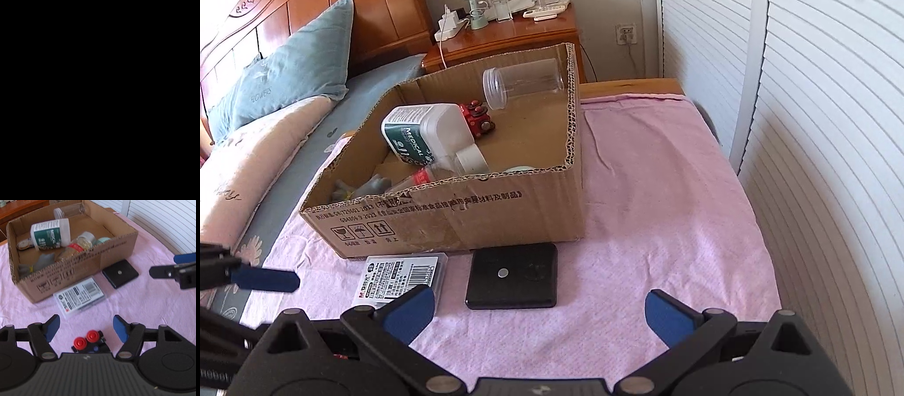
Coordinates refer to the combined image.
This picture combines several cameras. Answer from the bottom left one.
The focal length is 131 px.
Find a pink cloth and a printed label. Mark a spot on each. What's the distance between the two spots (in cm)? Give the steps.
Pink cloth: at (149, 301), depth: about 23.8 cm
Printed label: at (79, 295), depth: about 23.7 cm
Gap in the image plane: about 13.9 cm
Depth gap = 23.8 - 23.7 = 0.1 cm
Total distance = sqrt(gap in the image plane^2 + depth gap^2) = sqrt(13.9^2 + 0.1^2) = 13.9 cm
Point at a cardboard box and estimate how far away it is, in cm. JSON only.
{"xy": [116, 251], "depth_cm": 24.5}
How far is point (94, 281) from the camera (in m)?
0.26
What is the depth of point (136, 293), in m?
0.25
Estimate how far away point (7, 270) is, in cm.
28.6
